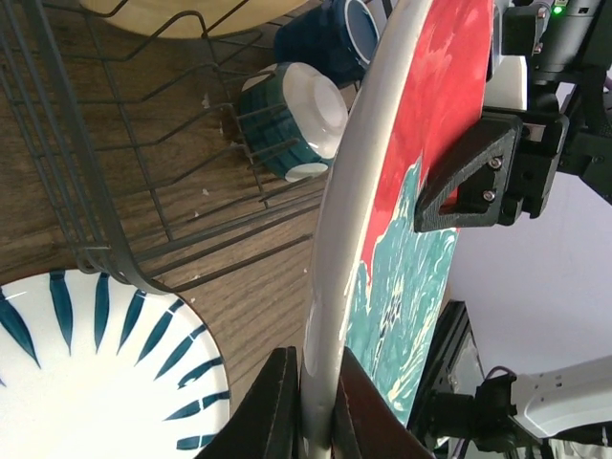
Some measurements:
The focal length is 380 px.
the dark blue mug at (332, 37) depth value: 35.7 cm
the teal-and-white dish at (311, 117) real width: 9.8 cm
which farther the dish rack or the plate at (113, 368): the plate
